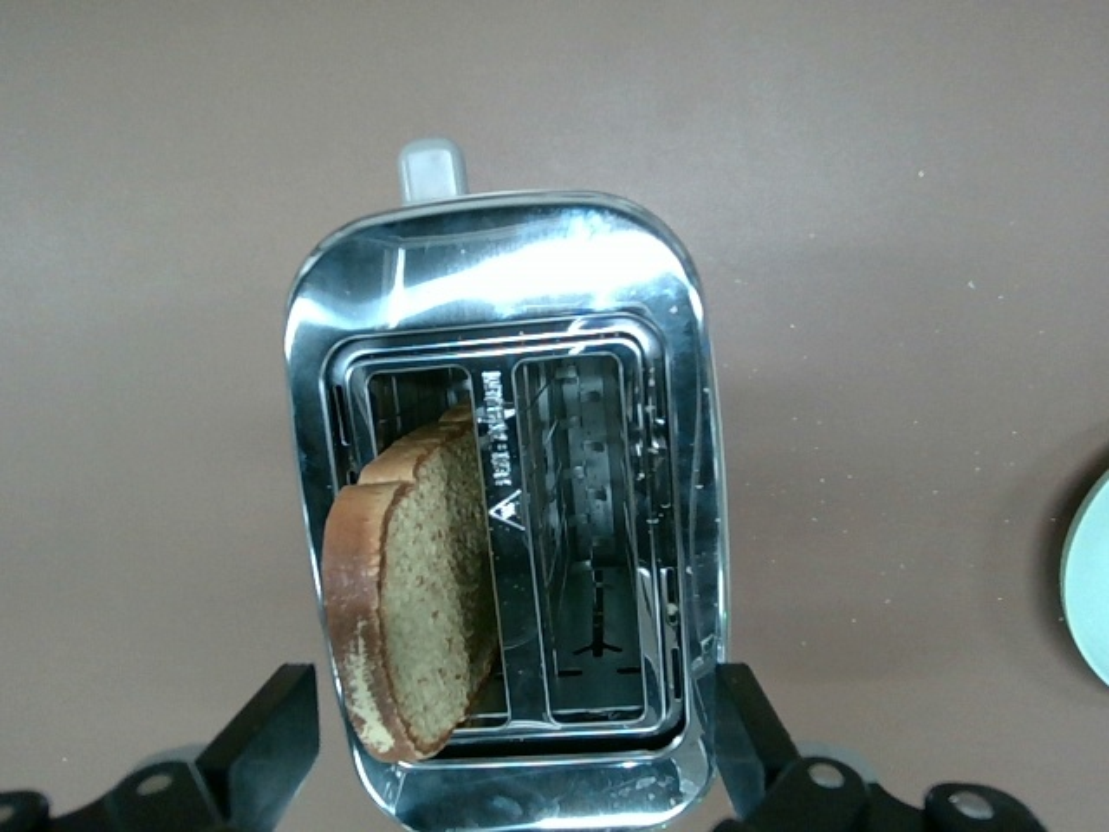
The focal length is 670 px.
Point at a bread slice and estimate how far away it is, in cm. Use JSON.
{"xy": [409, 607], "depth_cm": 21.8}
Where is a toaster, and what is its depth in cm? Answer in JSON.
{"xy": [548, 307], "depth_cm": 22.3}
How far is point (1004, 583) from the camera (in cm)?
42.2
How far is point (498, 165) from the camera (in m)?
0.393
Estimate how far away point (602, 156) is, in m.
0.390
